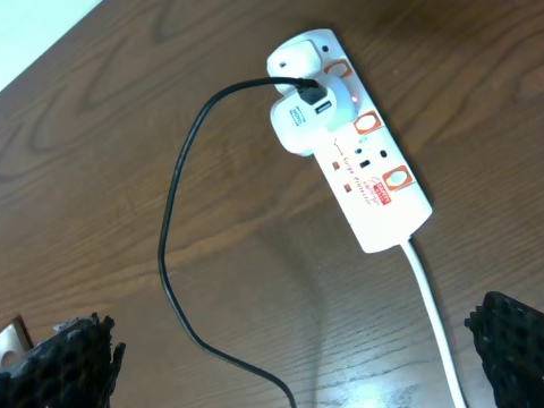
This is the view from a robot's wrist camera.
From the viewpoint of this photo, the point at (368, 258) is 33 cm away.
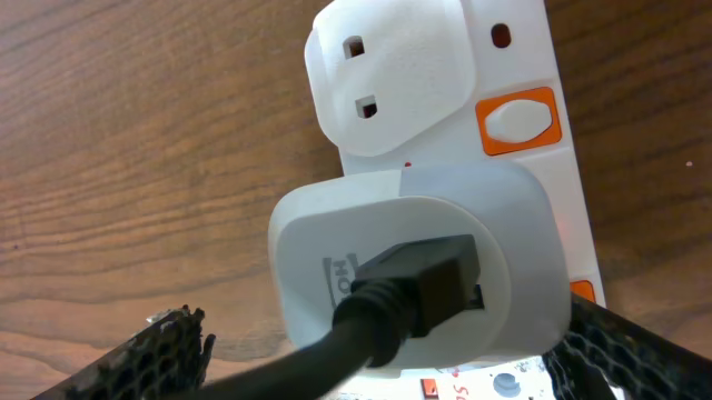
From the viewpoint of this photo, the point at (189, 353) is 9 cm away.
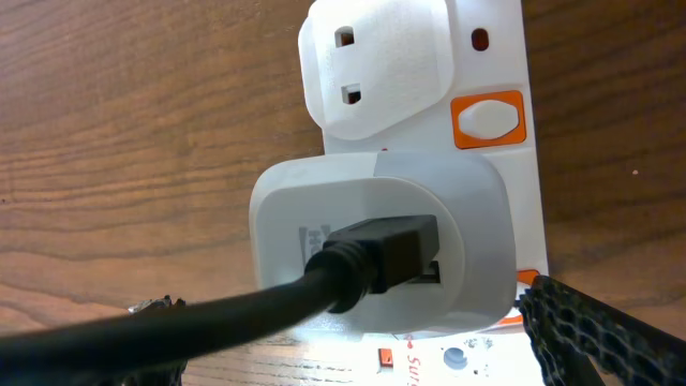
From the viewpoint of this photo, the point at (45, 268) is 21 cm away.
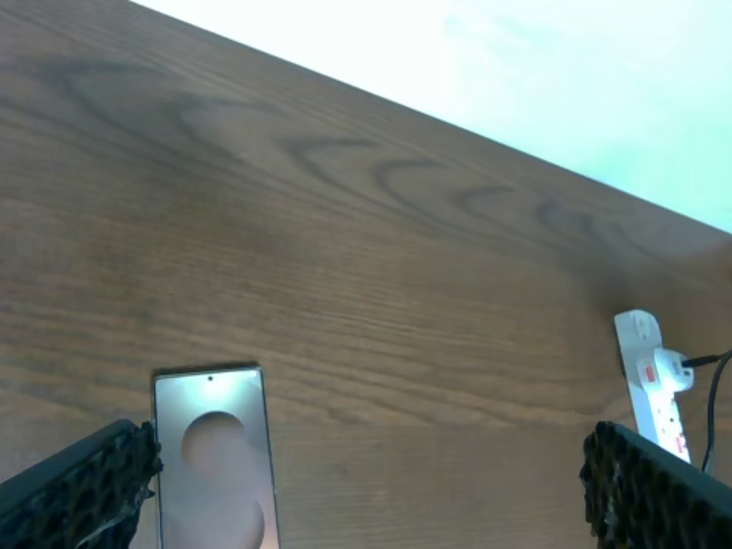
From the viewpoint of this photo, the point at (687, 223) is 83 cm away.
